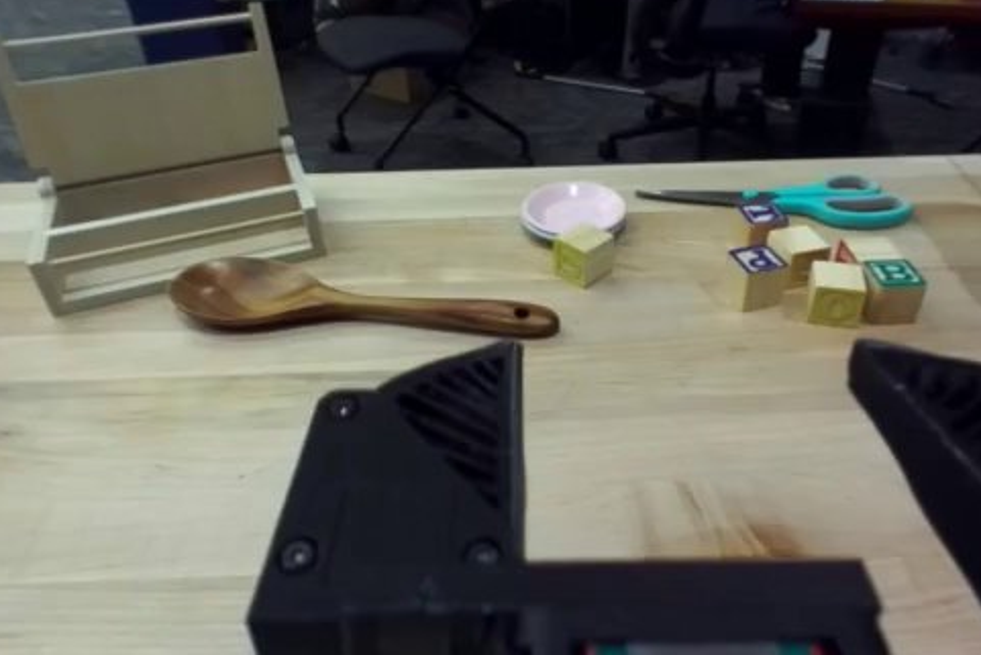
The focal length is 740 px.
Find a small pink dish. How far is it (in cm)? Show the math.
Position in the image: (568, 205)
Edge pixels: (523, 208), (625, 208)
Apparent size = 625 - 523 = 102 px
Physical size ≈ 7.9 cm
Depth = focal length × physical size / apparent size = 740 × 7.9 / 102 = 57.3 cm
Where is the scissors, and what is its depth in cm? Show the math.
Position in the image: (845, 203)
Edge pixels: (688, 202), (908, 202)
Apparent size = 908 - 688 = 220 px
Physical size ≈ 16.9 cm
Depth = focal length × physical size / apparent size = 740 × 16.9 / 220 = 56.8 cm
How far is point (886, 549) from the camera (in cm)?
34.0
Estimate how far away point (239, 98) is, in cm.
58.0
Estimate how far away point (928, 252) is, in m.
0.543
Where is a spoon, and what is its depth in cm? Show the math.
Position in the image: (237, 290)
Edge pixels: (168, 290), (522, 302)
Apparent size = √((522 - 168)² + (302 - 290)²) = 354 px
Physical size ≈ 23.4 cm
Depth = focal length × physical size / apparent size = 740 × 23.4 / 354 = 48.9 cm
